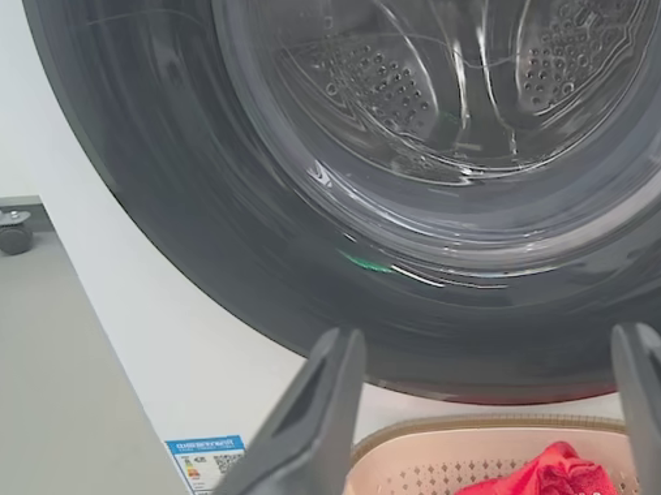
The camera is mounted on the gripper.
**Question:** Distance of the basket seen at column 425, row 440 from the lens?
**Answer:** The basket seen at column 425, row 440 sits about 51.1 centimeters away.

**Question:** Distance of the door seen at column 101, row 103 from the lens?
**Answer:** The door seen at column 101, row 103 sits about 38.9 centimeters away.

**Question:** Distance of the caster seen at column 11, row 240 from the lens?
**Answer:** The caster seen at column 11, row 240 sits about 117.7 centimeters away.

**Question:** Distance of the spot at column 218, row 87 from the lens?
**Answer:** The spot at column 218, row 87 sits about 41.0 centimeters away.

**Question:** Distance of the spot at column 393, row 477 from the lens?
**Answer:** The spot at column 393, row 477 sits about 51.9 centimeters away.

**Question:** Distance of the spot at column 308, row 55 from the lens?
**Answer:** The spot at column 308, row 55 sits about 42.1 centimeters away.

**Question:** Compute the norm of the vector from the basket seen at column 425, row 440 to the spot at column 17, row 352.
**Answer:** Roughly 66.5 centimeters in a straight line.

